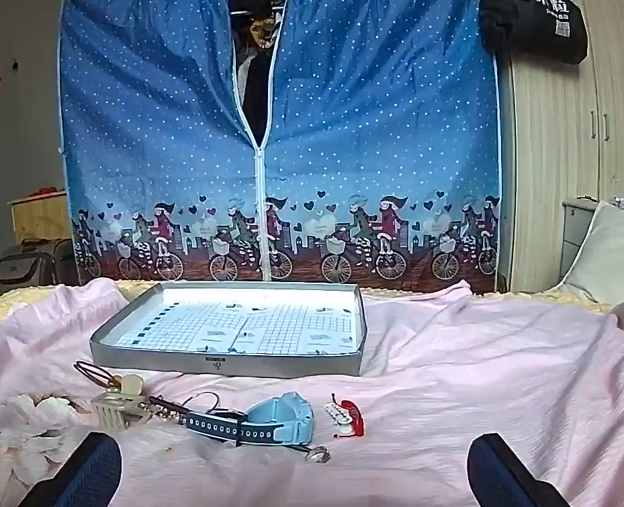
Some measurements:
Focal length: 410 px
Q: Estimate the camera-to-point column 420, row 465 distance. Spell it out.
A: Twenty-nine centimetres.
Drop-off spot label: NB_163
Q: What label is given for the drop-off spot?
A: NB_163
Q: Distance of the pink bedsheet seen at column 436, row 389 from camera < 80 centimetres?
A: Yes.
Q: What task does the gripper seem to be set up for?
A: Sorting small accessories, perhaps into the tray
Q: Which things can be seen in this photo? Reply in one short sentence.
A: A shallow grey box, a light blue watch, hair clips and other small accessories lie on a pink sheet, with a blue curtain, a cabinet and a pillow behind.
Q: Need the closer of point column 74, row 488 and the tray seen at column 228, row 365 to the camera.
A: Point column 74, row 488.
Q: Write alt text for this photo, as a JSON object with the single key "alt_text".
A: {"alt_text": "Small accessories and a shallow grey box on a pink bedsheet, in front of a blue zipped curtain printed with cyclists."}
